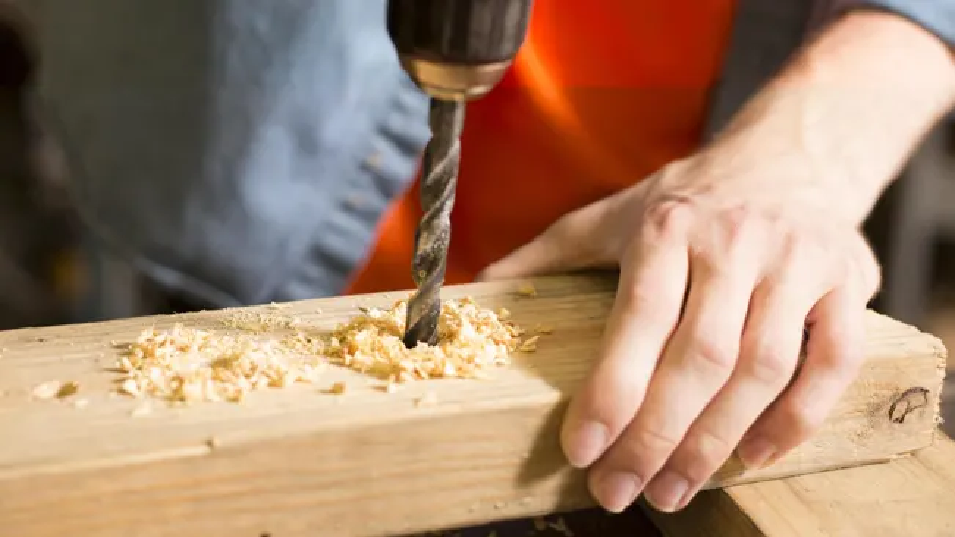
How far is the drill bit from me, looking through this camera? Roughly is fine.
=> Estimated at 51 centimetres.
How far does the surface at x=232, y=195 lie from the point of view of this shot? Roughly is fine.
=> 75 centimetres or so.
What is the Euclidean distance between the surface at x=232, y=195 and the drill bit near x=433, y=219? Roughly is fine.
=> That's roughly 27 centimetres.
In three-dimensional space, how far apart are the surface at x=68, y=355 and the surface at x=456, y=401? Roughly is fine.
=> Looks like 15 centimetres.
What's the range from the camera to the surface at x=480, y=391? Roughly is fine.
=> Its depth is about 49 centimetres.
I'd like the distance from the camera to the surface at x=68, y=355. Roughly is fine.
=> It's about 51 centimetres away.
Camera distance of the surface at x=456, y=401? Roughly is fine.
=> Around 48 centimetres.
